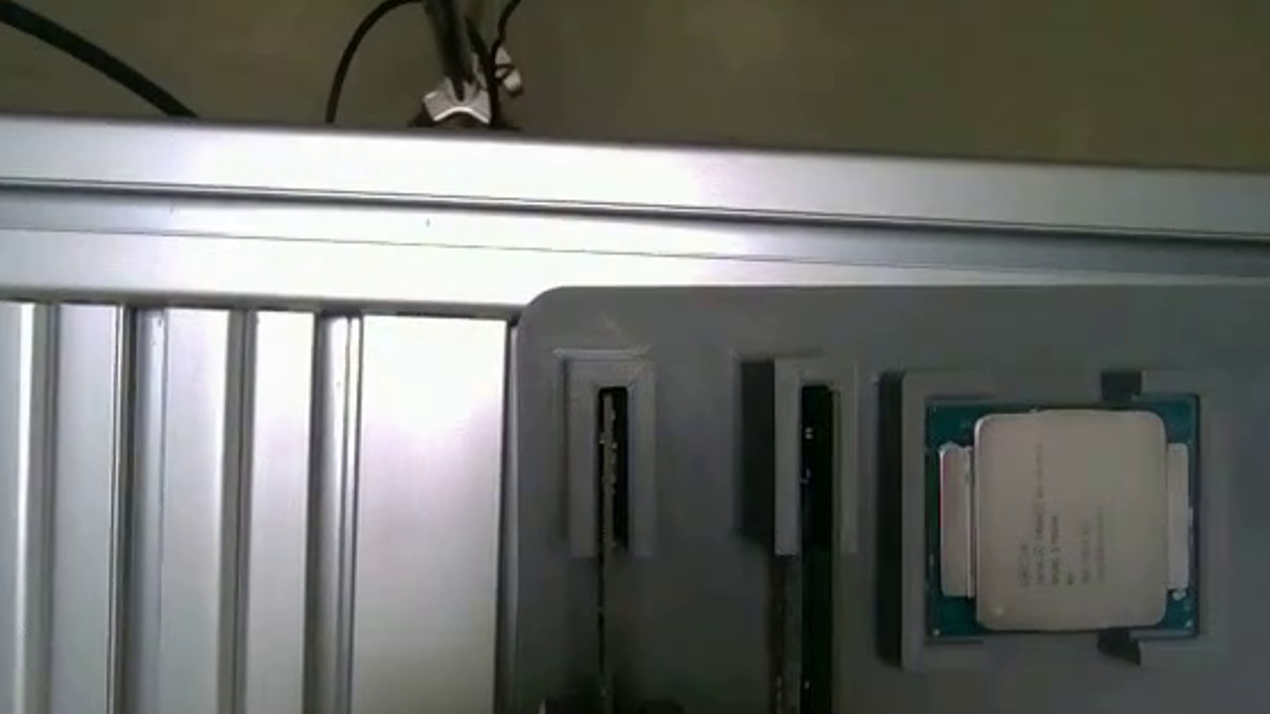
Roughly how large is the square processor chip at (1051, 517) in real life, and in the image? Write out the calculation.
Real size ≈ 5.2 cm
Opposite edges: (931, 520), (1192, 515)
Apparent size = √((1192 - 931)² + (520 - 515)²) = 261 px
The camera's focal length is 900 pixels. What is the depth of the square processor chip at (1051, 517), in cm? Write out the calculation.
Depth = focal length · real size / apparent size = 900 · 5.2 / 261 = 17.9 cm
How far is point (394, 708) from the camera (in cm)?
18.6
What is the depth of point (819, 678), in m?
0.17
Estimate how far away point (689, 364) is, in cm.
17.9
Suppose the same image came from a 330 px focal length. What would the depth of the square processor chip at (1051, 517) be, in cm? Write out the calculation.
Depth = focal length · real size / apparent size = 330 · 5.2 / 261 = 6.6 cm
